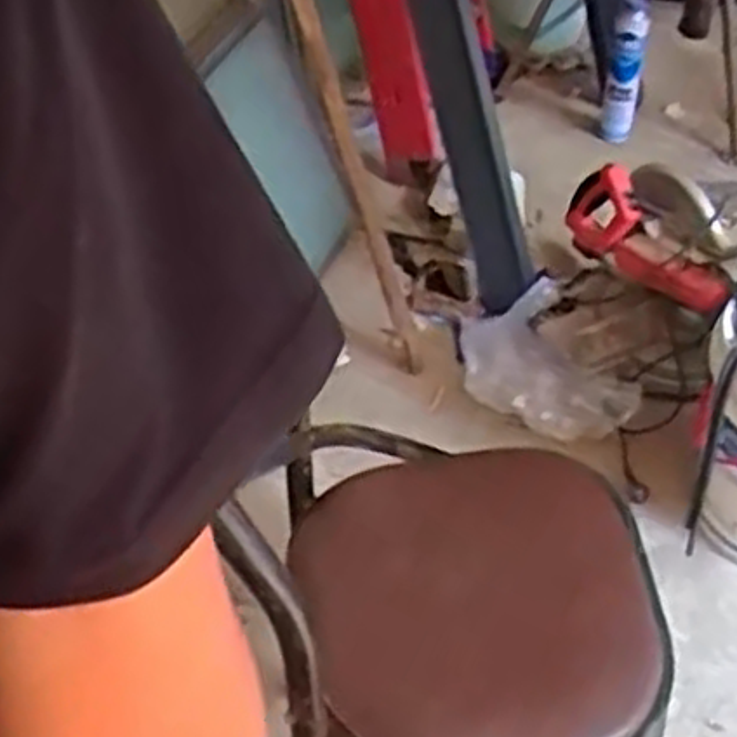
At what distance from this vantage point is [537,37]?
2847mm

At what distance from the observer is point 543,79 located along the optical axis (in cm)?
283.1

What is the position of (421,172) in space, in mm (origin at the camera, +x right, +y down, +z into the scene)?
(112, -408, 2436)

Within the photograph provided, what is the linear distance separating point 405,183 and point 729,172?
72.0cm

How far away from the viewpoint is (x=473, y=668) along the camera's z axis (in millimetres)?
1122

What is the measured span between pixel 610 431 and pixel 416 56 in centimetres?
80.7

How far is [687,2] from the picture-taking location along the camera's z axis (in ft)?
8.866

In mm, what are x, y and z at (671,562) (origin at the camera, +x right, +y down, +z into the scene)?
(463, 296, 1739)

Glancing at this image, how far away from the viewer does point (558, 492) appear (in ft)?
4.132

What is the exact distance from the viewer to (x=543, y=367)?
1.957m

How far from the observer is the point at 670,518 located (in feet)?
5.902

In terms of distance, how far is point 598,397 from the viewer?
193.9cm

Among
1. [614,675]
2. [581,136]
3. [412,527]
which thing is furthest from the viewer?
[581,136]

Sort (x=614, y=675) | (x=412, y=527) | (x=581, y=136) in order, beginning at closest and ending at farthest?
(x=614, y=675) < (x=412, y=527) < (x=581, y=136)

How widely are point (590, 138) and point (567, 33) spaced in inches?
10.65

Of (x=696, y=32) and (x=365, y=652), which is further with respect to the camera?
(x=696, y=32)

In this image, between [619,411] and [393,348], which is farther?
[393,348]

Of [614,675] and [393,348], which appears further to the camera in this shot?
[393,348]

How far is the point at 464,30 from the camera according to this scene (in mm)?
1992

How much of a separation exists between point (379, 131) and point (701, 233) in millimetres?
865

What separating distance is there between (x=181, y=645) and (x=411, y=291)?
1827mm

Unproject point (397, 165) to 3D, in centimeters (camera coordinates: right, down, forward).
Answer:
(6.2, -43.4, 250.2)

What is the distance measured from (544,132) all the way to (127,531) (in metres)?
2.455
